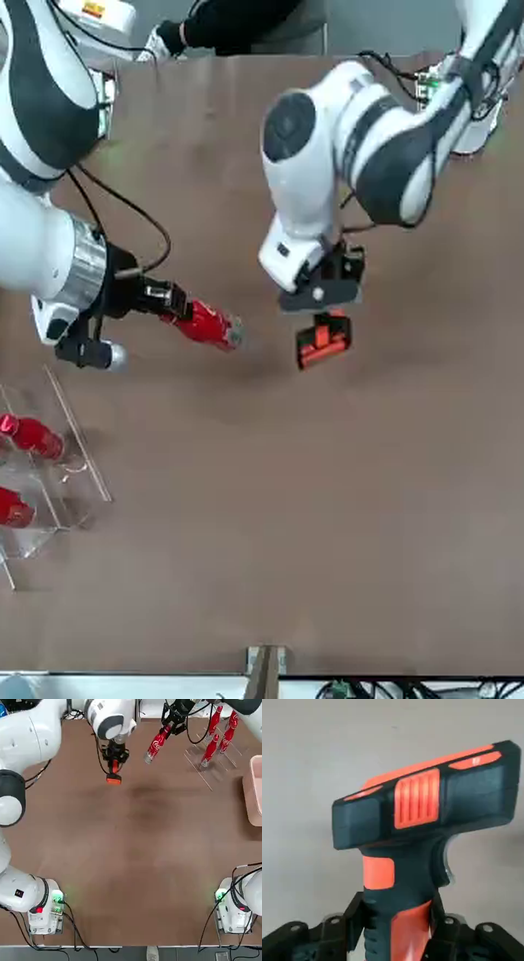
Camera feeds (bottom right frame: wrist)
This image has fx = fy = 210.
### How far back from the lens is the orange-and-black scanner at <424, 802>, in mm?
92 mm from the camera.

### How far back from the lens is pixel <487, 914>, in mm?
351 mm from the camera.

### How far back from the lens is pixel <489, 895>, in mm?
348 mm from the camera.

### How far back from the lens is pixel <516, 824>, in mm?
321 mm from the camera.

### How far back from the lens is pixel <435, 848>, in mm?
119 mm from the camera.

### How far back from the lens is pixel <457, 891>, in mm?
366 mm from the camera.

